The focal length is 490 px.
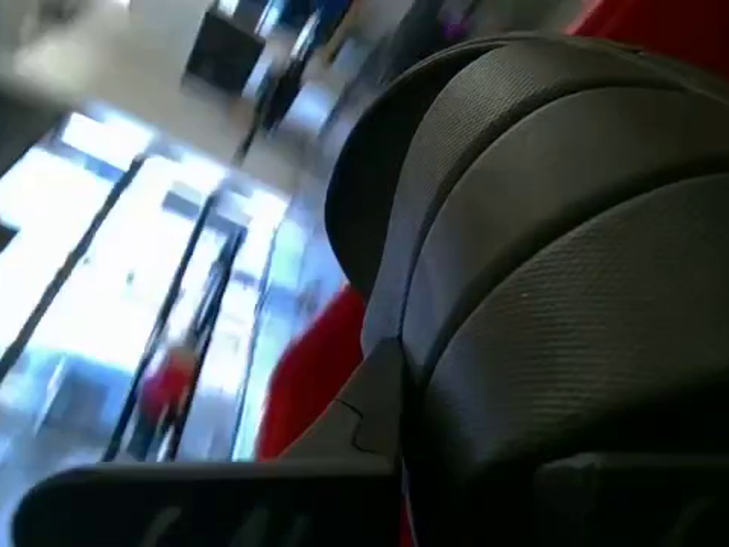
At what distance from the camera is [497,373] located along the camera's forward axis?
69mm

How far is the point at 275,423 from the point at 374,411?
379 millimetres

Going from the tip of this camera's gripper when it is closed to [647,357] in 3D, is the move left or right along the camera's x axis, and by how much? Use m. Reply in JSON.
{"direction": "right", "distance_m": 0.024}

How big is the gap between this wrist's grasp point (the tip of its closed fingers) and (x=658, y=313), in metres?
0.055

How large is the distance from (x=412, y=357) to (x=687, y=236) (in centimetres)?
4.8

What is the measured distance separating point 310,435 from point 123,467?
1.27 inches

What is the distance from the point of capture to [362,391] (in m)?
0.077

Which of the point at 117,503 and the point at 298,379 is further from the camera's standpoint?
the point at 298,379

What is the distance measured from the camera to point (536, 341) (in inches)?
2.72

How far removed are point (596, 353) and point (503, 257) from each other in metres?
0.025

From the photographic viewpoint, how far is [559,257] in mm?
75

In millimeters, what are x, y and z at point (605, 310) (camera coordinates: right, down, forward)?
(33, 5, 66)

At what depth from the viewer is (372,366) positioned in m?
0.088

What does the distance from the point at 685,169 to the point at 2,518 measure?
12.864 ft

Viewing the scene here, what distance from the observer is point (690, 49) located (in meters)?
0.306

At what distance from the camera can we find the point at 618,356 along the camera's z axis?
6.2cm

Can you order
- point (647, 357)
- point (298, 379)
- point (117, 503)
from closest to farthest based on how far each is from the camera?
point (117, 503) → point (647, 357) → point (298, 379)

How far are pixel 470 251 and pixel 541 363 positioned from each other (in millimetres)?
29

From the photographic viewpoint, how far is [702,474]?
34 millimetres

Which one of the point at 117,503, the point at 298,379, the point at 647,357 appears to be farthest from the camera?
the point at 298,379

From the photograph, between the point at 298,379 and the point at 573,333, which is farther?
the point at 298,379

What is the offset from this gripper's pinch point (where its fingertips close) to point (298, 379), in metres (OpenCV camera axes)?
(-0.069, 0.074, 0.324)

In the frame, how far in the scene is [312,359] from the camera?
43.0 cm

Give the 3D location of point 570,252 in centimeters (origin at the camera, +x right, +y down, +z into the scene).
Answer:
(3.1, -0.3, 7.4)

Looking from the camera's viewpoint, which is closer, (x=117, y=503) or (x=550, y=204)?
(x=117, y=503)

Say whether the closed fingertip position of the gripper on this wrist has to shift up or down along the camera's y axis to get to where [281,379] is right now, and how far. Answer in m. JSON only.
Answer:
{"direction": "down", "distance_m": 0.075}

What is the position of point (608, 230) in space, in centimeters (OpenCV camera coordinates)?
(3.6, -0.6, 7.3)
